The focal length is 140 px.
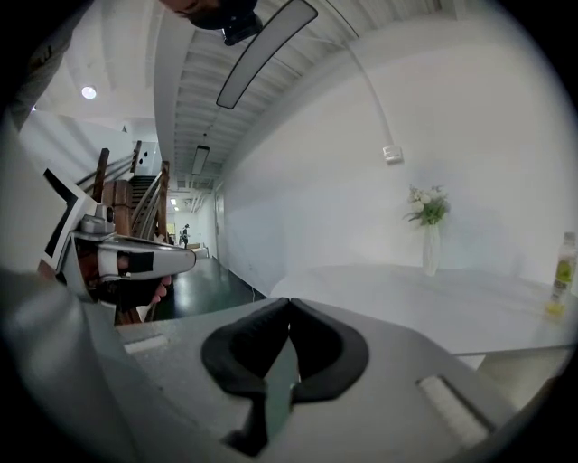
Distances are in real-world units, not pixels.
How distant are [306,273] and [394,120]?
0.95 m

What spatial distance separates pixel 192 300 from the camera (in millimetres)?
1565

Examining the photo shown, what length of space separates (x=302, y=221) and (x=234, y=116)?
1821 mm

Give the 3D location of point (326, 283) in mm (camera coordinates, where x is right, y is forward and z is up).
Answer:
(144, 509, -206)

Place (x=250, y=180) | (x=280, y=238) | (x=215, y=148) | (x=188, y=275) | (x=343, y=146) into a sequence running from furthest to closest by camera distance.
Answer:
(x=188, y=275), (x=215, y=148), (x=250, y=180), (x=280, y=238), (x=343, y=146)

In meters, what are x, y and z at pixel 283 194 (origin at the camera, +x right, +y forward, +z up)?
(-0.065, 1.243, 0.341)

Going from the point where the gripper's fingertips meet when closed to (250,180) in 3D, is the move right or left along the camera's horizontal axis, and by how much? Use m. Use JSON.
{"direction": "left", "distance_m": 0.528}

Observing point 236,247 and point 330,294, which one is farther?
point 236,247

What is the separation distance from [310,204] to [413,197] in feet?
2.24

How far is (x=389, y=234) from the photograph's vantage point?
24.18 inches

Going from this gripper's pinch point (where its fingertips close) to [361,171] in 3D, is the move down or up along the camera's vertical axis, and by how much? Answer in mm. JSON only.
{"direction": "up", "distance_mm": 402}

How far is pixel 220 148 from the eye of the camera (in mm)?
2248

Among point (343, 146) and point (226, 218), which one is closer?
point (343, 146)

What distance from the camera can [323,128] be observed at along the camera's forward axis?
858 millimetres

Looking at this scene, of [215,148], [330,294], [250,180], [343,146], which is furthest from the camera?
[215,148]

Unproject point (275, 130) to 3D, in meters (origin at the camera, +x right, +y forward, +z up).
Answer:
(-0.155, 1.289, 1.104)

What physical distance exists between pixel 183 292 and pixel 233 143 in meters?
2.73

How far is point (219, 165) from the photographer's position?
9.579ft

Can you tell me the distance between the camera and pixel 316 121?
2.944 ft

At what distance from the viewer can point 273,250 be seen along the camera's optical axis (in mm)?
1414

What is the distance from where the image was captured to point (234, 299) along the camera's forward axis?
5.451 ft

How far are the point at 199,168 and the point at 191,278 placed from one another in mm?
2235

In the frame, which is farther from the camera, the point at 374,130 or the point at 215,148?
the point at 215,148

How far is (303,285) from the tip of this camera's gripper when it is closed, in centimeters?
43.0

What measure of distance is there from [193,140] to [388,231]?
2953 millimetres

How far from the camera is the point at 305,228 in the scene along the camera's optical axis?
3.461ft

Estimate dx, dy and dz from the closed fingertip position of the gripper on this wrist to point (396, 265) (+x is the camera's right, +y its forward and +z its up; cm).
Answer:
(55.5, 47.7, -12.1)
